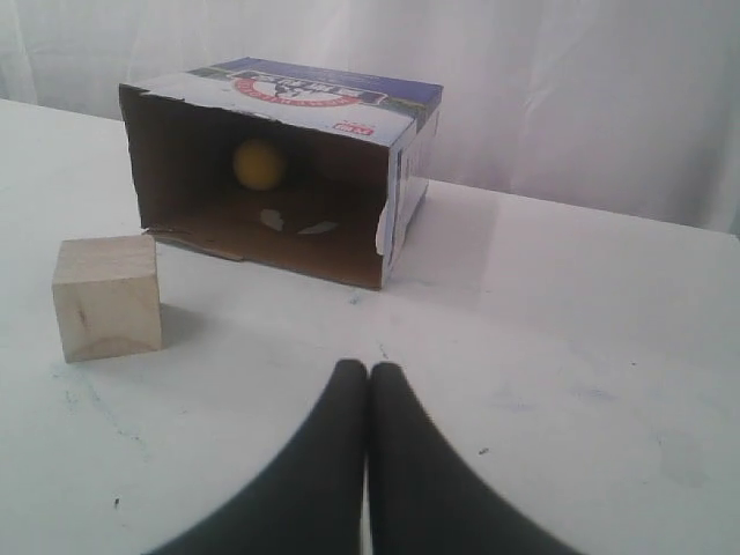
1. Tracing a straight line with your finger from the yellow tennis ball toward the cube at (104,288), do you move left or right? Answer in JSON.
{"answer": "left"}
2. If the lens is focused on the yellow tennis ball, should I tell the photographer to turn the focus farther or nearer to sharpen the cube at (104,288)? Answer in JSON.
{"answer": "nearer"}
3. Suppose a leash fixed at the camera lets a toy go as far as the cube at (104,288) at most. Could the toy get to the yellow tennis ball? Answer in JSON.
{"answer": "no"}
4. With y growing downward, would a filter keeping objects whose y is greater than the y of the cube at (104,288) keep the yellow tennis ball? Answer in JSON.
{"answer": "no"}
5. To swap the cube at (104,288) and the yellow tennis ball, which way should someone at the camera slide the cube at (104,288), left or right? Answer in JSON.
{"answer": "right"}
